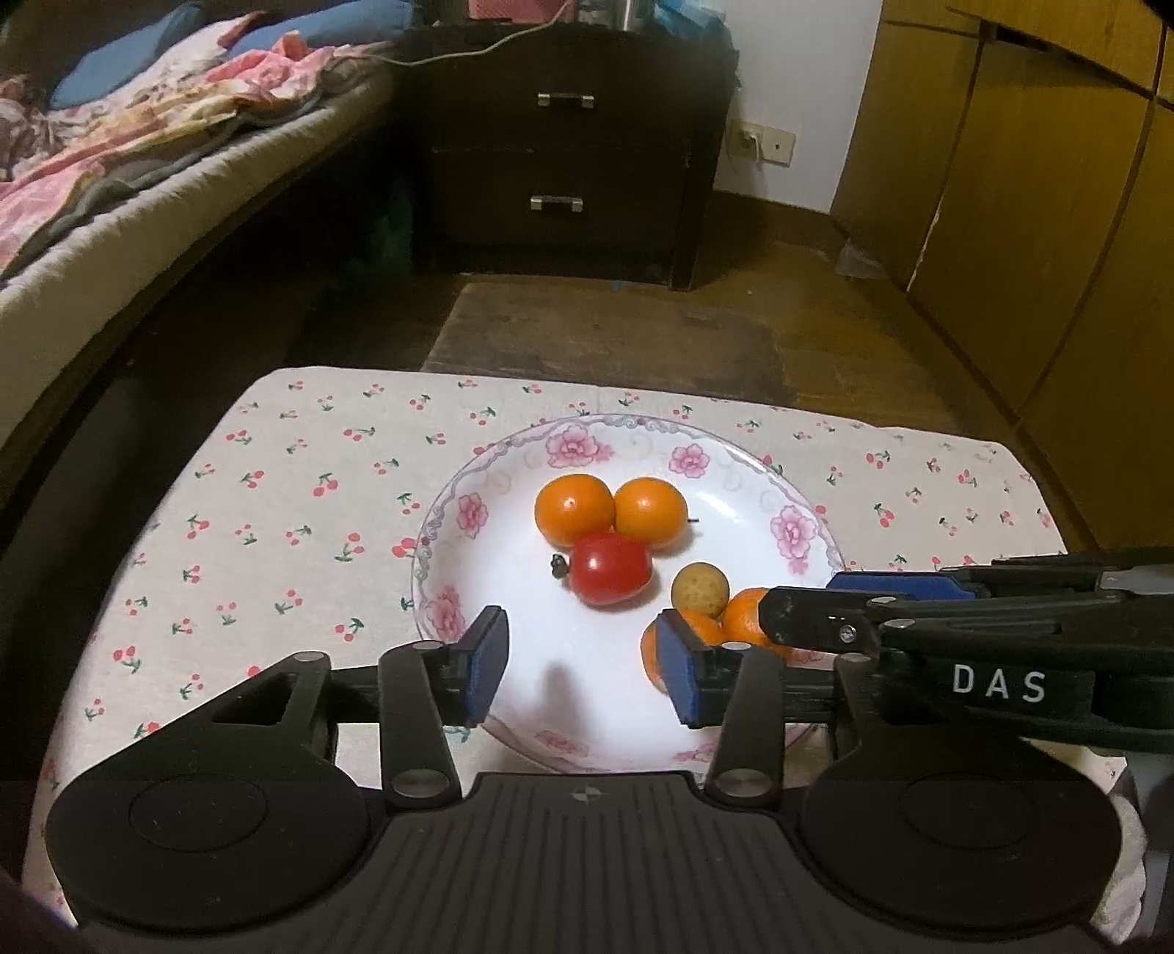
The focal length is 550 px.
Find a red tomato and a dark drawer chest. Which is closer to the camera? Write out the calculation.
Red tomato: at (609, 568), depth ≈ 22.4 cm
Dark drawer chest: at (569, 150), depth ≈ 80.7 cm
Depths: 22.4 < 80.7
Answer: red tomato
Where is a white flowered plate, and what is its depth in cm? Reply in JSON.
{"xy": [577, 704], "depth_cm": 20.3}
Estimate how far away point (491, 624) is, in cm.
13.7
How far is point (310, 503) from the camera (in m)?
0.264
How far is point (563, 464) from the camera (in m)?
0.276
